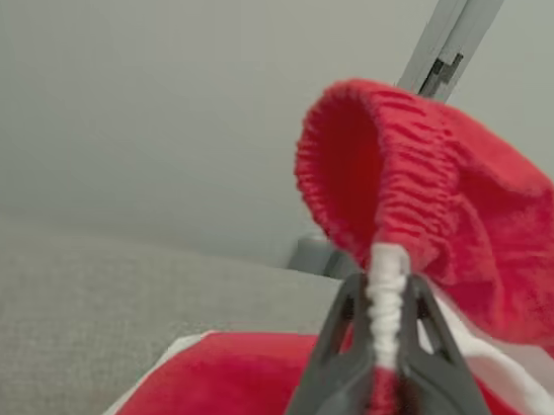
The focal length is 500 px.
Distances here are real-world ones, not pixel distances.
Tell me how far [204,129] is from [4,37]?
0.579 feet

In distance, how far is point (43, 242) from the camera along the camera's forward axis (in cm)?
26.0

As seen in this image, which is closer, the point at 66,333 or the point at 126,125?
the point at 66,333

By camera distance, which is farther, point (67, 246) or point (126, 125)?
point (126, 125)

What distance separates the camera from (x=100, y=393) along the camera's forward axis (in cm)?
19.3

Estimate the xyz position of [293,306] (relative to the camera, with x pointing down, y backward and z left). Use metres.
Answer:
(0.055, -0.281, -0.009)

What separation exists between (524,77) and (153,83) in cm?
41.0

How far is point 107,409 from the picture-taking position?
18.8 centimetres

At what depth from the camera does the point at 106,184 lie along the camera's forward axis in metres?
0.566

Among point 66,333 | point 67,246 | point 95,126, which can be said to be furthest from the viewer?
point 95,126

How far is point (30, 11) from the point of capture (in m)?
0.471

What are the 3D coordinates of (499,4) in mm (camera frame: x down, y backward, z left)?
(-222, -516, -238)

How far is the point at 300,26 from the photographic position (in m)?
0.505

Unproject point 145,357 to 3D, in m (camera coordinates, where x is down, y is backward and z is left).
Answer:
(0.062, -0.215, 0.053)

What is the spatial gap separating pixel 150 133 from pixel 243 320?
33.4cm

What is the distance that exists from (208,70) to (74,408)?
0.389 metres

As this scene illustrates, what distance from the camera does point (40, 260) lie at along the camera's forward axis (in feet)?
0.811

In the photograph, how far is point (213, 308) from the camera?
0.256 meters

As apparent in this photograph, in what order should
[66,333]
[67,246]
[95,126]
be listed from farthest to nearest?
1. [95,126]
2. [67,246]
3. [66,333]

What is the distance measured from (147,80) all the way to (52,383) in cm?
37.3

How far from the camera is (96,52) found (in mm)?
495

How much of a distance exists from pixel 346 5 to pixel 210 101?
6.50 inches
